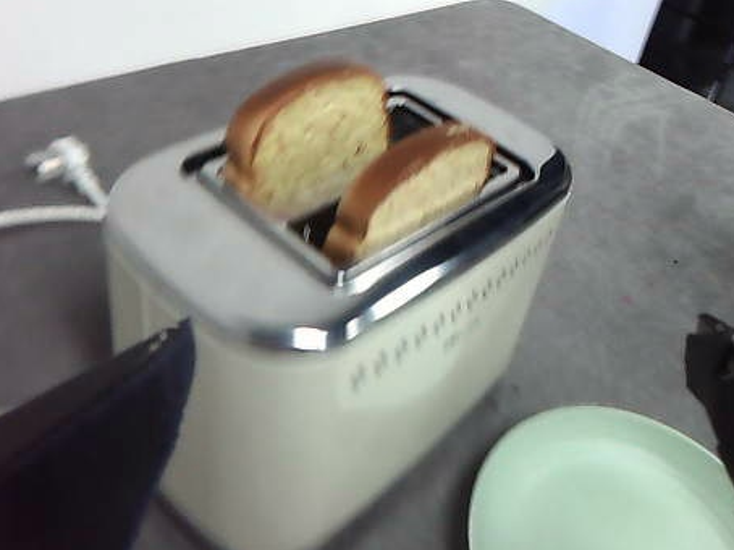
To aim the arm at the toaster seen at (338, 371), jog it 4.6cm left and 11.1cm down.
The remaining forward travel before the fingers are even with the taller bread slice seen at (307, 139) is 26.0cm.
Horizontally, the taller bread slice seen at (307, 139) is offset from the gripper to the left.
